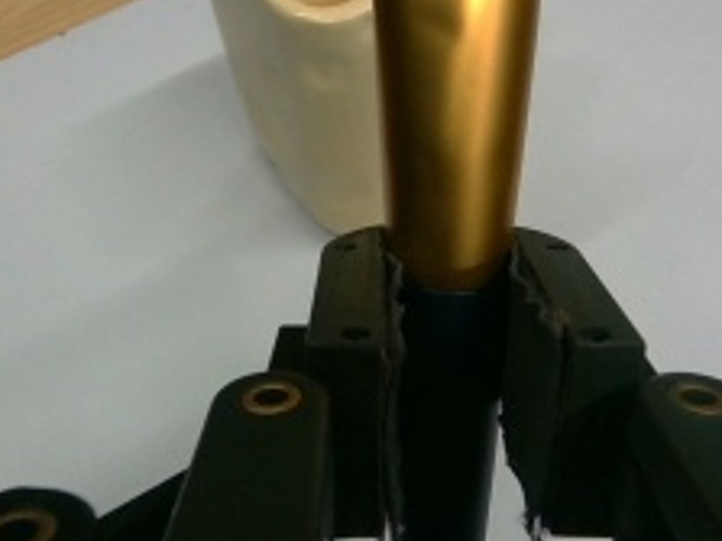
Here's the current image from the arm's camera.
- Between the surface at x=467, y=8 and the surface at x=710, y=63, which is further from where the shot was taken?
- the surface at x=710, y=63
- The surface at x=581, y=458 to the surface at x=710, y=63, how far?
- ~0.297m
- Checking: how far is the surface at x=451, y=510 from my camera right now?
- ~0.097m
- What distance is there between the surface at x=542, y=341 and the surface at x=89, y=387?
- ~0.219m
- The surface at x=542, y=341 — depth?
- ~0.076m
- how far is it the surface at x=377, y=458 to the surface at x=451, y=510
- ~0.027m
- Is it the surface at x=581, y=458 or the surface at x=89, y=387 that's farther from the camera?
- the surface at x=89, y=387
